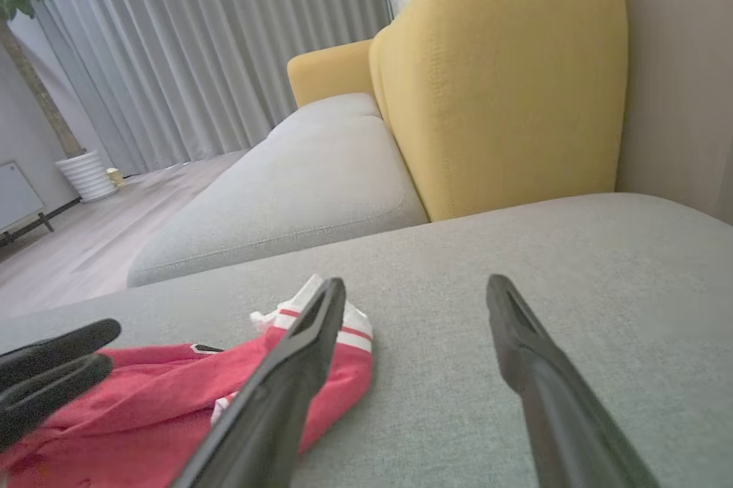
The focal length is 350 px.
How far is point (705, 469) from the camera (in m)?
0.164
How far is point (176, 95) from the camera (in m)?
3.267
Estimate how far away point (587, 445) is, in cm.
6.0
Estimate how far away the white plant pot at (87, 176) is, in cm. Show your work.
Physical span: about 27.9 cm
Edge pixels: (72, 185), (104, 167)
Span in pixels = sqrt((104 - 72)^2 + (185 - 167)^2) = 37 px
Distance = focal length * physical span / span in pixels = 350 * 27.9 / 37 = 263.9 cm
